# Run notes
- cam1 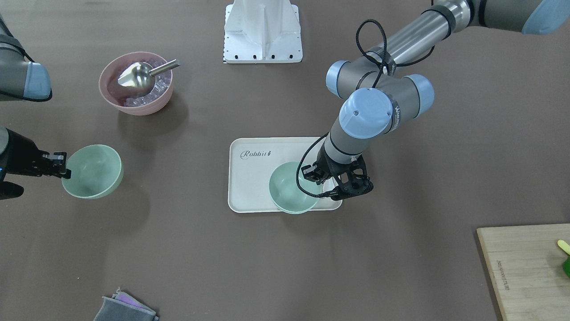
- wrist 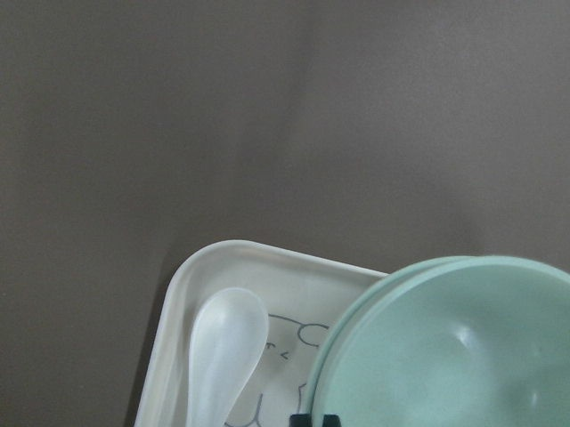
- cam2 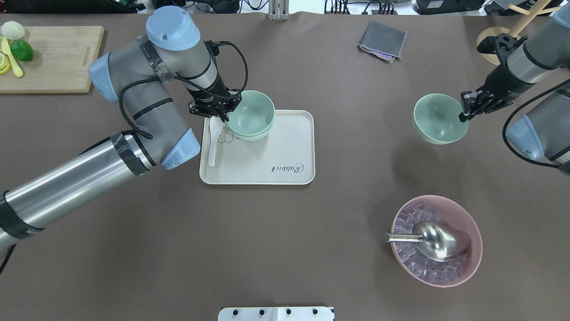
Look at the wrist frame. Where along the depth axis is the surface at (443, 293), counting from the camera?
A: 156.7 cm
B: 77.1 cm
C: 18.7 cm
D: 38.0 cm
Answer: C
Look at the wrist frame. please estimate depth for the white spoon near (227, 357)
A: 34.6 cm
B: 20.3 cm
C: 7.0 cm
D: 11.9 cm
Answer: B
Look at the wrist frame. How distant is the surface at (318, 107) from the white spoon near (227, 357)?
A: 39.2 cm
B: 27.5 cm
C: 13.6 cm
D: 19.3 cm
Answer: C
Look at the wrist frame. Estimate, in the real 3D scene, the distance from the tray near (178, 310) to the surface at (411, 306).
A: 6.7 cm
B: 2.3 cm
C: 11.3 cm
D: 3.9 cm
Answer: C
